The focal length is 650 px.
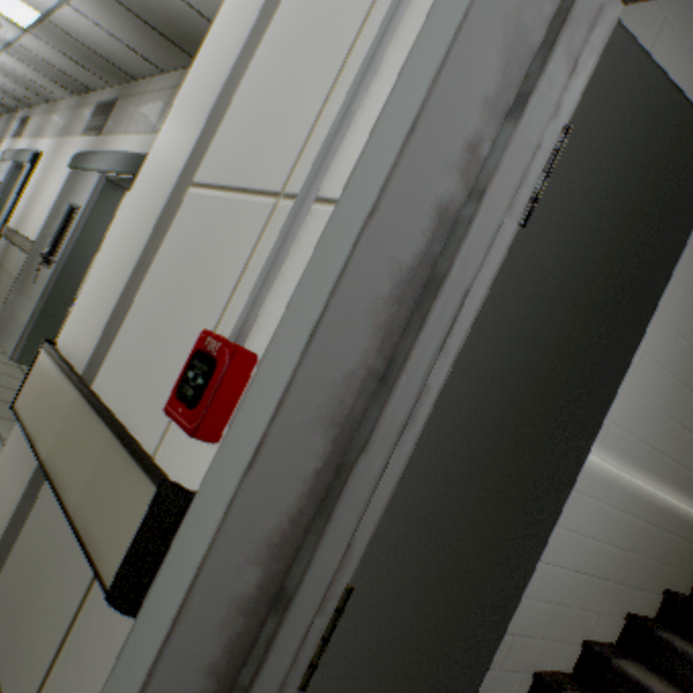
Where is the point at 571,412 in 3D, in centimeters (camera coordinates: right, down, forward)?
(41, 12, 112)

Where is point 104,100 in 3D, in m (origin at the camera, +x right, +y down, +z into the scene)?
(-2.92, -3.01, 8.79)

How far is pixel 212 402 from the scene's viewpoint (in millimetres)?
955

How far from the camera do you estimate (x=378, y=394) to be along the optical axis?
0.91 m

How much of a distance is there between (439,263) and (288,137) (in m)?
0.43

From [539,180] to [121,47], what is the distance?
700cm

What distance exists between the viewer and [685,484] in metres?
3.15

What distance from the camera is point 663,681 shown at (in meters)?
2.80

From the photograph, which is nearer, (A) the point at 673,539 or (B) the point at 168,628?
(B) the point at 168,628

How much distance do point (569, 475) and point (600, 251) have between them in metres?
0.40

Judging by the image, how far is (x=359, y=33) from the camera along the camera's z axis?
1136mm

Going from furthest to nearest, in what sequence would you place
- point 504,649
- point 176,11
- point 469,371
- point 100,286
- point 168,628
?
point 176,11
point 504,649
point 100,286
point 469,371
point 168,628

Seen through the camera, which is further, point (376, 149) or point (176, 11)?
point (176, 11)

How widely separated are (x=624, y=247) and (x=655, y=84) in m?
0.27

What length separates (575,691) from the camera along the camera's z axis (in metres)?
2.71

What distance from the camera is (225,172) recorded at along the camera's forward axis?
1357 mm

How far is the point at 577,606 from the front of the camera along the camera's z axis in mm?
2858

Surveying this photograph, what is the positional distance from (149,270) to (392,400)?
0.78m

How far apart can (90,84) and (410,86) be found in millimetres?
9452

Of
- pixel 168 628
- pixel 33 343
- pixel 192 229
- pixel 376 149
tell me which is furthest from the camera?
pixel 33 343

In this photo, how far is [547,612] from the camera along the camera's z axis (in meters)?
2.73

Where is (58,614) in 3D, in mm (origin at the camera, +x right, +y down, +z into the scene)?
(-484, 463, 1162)
